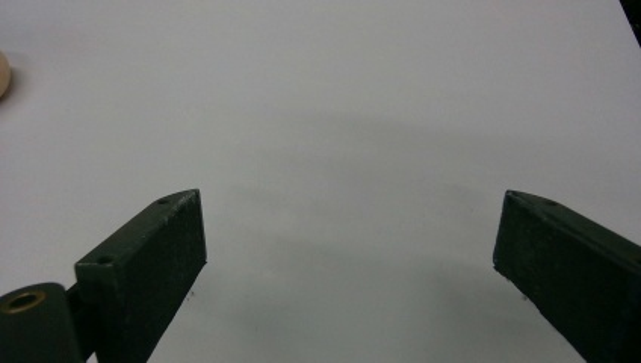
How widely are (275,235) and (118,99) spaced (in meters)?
0.119

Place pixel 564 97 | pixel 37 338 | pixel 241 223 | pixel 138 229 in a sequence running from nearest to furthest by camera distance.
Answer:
pixel 37 338 < pixel 138 229 < pixel 241 223 < pixel 564 97

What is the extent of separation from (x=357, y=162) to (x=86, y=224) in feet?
0.373

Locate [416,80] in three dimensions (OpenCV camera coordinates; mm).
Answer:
(50, -52, 169)

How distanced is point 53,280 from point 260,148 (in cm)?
9.2

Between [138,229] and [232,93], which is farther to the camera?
[232,93]

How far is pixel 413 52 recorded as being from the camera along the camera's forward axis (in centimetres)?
18.2

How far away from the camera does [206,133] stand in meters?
0.156

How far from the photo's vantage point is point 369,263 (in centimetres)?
11.8

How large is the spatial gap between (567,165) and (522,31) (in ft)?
0.317

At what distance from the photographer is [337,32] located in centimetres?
19.6

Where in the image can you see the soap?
(3, 74)

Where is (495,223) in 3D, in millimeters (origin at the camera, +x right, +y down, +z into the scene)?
(67, 16, 124)

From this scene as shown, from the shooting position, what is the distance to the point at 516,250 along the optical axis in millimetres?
84

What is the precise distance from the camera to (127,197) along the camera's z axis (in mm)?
138

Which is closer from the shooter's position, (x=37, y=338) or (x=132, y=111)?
(x=37, y=338)

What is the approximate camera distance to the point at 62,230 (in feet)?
0.429

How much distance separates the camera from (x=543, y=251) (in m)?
0.075
